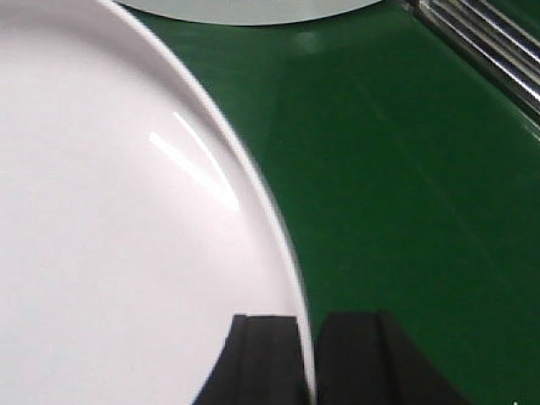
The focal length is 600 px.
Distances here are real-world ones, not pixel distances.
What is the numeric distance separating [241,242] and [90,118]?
0.174 feet

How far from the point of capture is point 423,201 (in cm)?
49.6

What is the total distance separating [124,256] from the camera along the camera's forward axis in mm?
163

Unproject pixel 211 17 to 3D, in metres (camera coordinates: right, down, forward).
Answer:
(-0.060, -0.190, 0.624)

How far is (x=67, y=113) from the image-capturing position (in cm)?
16.4

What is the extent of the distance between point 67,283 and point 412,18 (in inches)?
21.35

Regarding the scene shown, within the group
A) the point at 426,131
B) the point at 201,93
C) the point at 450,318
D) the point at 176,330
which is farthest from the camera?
the point at 426,131

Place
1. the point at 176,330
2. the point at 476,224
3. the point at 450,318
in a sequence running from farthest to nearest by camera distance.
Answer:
1. the point at 476,224
2. the point at 450,318
3. the point at 176,330

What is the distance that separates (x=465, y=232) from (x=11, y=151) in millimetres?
380

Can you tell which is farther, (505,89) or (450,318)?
(505,89)

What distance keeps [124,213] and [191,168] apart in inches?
0.95

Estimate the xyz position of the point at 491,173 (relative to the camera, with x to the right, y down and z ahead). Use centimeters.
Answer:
(18.9, -2.5, 50.6)

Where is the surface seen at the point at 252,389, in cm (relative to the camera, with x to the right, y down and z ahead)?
(-0.3, 2.7, 8.9)

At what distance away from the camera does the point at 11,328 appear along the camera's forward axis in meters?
0.176

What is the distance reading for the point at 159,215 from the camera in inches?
6.18

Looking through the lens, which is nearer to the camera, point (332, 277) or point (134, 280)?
point (134, 280)

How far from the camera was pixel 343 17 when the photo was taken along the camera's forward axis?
629mm

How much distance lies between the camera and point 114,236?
0.536 ft

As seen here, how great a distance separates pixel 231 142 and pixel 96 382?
0.260 ft

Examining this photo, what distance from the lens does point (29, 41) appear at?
162mm

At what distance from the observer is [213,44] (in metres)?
0.618

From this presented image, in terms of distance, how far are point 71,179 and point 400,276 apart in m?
0.335
